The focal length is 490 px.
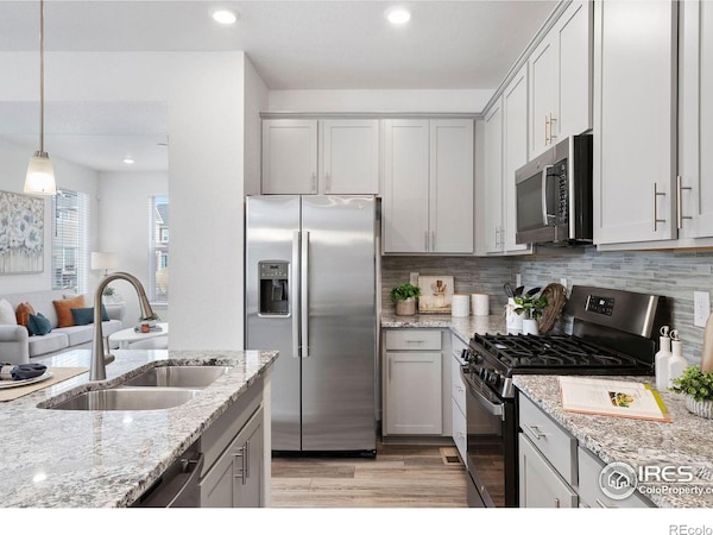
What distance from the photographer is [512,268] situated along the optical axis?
12.8 feet

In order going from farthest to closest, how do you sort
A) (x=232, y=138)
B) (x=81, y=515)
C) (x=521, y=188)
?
(x=232, y=138) → (x=521, y=188) → (x=81, y=515)

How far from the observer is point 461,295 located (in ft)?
12.2

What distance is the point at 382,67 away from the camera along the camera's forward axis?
341 centimetres

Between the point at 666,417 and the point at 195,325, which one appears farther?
the point at 195,325

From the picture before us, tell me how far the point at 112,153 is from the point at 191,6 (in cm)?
424

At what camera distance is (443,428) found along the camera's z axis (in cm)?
338

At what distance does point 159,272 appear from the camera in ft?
23.7

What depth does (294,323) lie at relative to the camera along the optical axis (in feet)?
10.4

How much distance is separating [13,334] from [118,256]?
271 centimetres

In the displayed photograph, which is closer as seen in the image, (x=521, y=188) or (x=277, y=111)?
(x=521, y=188)

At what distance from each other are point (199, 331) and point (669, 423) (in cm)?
270

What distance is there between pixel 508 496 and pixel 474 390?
0.47 m

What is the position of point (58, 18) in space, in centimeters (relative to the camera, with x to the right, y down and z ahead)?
(-169, -142, 280)

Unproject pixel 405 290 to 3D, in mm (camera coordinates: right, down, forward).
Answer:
(381, 179, 3738)

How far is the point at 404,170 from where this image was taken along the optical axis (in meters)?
3.67

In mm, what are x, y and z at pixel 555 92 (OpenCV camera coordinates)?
(905, -797, 2195)

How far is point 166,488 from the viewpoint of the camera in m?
1.10

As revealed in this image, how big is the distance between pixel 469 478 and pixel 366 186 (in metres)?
2.14

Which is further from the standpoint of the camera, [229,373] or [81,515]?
[229,373]

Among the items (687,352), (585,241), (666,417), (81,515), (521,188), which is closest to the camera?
(81,515)

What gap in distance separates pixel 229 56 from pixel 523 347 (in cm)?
257

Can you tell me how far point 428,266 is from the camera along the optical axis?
3.98 metres
